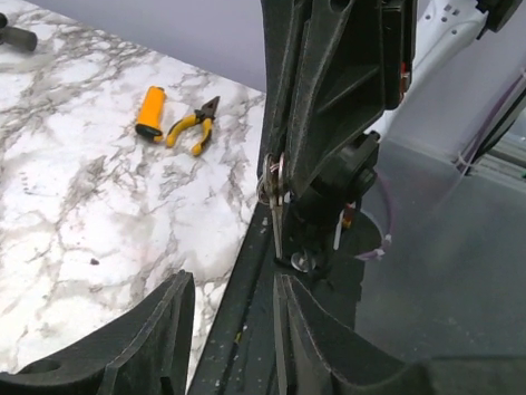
Input: Measured only along the gripper's pointing direction, how far away from the fingertips is the black rail near x=227, y=381? I need it in m. Just the number.
Output: 0.08
Input: The black rail near x=227, y=381: left or right of the hand?
Output: left
